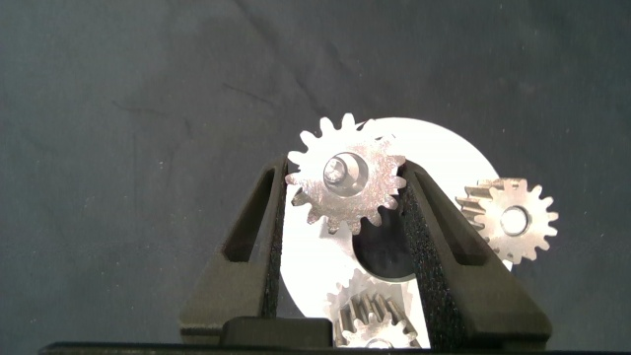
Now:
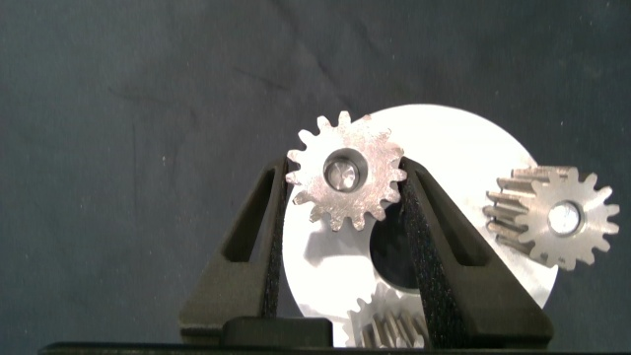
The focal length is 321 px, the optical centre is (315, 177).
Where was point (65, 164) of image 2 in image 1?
[72, 168]
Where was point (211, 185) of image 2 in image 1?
[203, 186]
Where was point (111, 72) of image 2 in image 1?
[115, 87]
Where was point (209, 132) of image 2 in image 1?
[201, 140]
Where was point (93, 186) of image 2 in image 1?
[96, 188]
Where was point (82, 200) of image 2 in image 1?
[86, 200]
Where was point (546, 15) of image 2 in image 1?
[488, 41]
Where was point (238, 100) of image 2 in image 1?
[227, 111]
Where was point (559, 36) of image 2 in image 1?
[499, 59]
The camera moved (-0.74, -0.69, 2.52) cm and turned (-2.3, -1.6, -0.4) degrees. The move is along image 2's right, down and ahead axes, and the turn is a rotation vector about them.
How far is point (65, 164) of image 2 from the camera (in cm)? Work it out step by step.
Match in image 1: (72, 168)
Lens distortion: small
Without the rotation = (72, 168) rotated by (2.3, 1.6, 0.4) degrees = (85, 154)
Disparity in x = 85 - 65 = 20 px
Pixels from centre = 85 - 315 = -230 px
Depth = (focal length * move right - pixels from centre * move ahead) / disparity = (321 * (-0.74) - (-230) * 2.52) / 20 = (-237.54 - (-579.6)) / 20 = 342.06 / 20 = 17.1 cm
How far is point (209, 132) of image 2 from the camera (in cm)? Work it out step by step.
Match in image 1: (201, 140)
Lens distortion: small
Without the rotation = (201, 140) rotated by (2.3, 1.6, 0.4) degrees = (211, 127)
Disparity in y = 127 - 132 = -5 px, too small to triangulate
Estimated depth: about 17.2 cm
